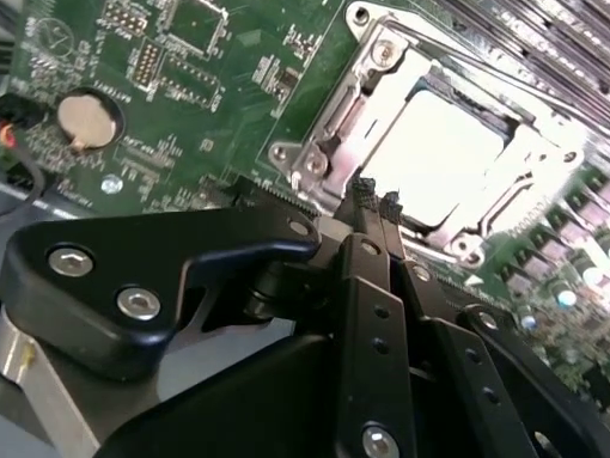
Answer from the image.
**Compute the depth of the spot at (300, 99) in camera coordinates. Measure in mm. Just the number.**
170

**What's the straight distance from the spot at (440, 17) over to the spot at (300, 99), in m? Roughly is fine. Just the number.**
0.05

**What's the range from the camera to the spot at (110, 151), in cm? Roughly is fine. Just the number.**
19

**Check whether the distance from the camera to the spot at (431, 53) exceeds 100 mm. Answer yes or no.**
yes

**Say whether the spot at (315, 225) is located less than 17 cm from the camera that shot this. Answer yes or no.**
yes

